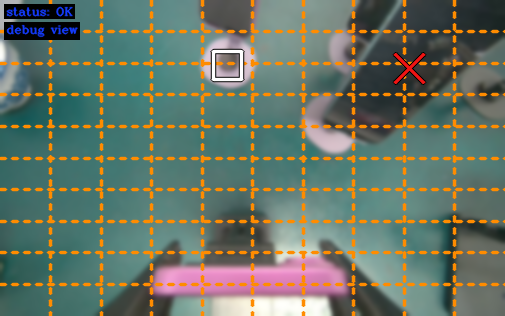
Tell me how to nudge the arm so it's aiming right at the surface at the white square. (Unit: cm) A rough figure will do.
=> left by 3, then up by 8
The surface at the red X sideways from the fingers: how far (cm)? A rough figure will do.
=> right by 13
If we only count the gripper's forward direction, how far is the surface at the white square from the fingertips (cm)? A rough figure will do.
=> 23
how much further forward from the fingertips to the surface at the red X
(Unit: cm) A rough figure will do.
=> 9
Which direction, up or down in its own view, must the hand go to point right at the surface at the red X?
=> up
